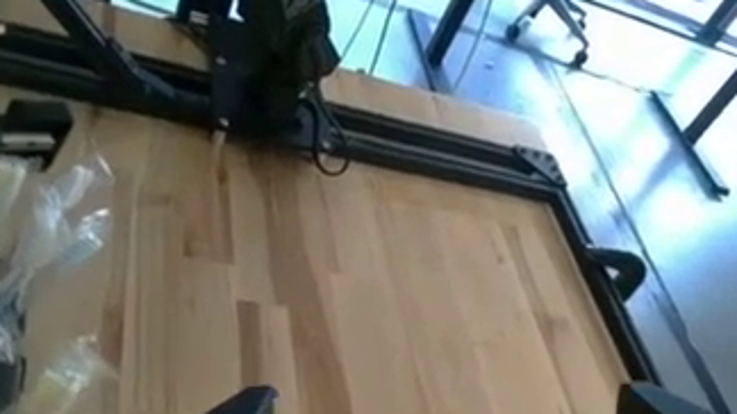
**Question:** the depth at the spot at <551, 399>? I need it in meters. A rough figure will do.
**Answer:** 0.66

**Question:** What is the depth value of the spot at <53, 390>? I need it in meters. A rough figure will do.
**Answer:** 0.30

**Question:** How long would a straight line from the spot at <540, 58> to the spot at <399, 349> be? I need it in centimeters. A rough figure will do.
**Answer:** 305

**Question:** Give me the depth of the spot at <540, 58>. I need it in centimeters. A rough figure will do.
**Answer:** 347

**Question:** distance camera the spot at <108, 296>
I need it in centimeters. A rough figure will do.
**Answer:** 56

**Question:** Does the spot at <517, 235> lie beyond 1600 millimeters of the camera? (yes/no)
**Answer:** No.

